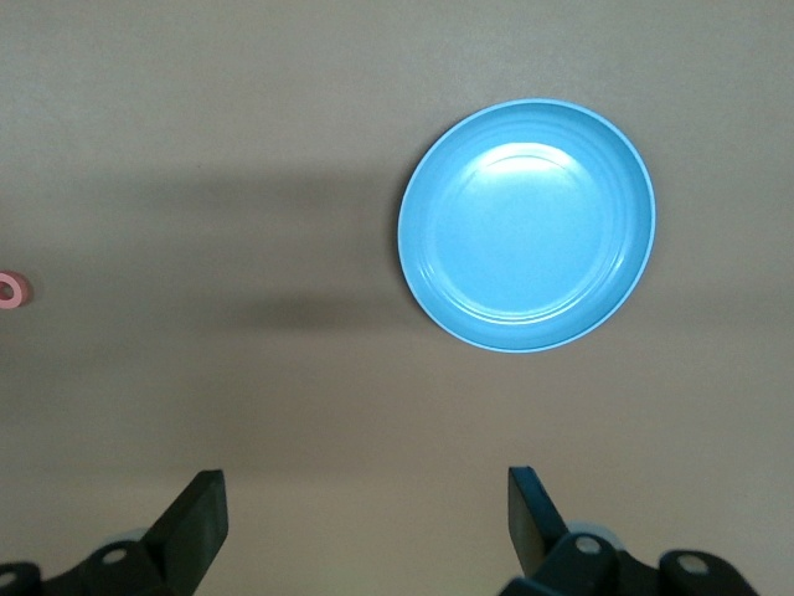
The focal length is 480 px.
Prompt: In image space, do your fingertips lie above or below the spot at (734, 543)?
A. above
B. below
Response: A. above

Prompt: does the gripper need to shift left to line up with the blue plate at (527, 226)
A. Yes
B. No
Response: B. No

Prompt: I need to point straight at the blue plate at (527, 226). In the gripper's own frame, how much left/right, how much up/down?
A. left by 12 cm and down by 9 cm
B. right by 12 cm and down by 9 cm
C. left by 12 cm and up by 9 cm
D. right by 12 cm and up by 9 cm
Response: D. right by 12 cm and up by 9 cm

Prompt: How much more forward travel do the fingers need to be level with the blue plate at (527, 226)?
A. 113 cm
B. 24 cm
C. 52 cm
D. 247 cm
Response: B. 24 cm

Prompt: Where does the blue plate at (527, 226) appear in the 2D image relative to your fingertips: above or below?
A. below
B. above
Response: B. above

